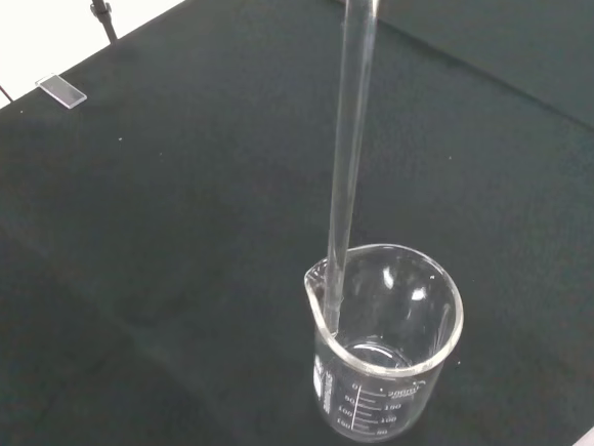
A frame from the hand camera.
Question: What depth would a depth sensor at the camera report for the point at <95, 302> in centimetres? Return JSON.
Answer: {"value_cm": 40.2}

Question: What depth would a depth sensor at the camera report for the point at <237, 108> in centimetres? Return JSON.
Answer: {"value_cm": 51.5}

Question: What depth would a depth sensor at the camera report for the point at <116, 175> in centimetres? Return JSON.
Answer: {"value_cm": 46.9}

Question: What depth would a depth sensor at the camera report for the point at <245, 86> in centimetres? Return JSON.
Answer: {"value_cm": 53.2}

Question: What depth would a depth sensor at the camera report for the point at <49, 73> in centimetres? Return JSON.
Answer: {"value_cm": 54.3}

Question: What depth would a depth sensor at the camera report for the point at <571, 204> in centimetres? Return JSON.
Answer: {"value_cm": 45.2}

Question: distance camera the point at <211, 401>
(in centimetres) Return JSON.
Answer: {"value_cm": 36.2}

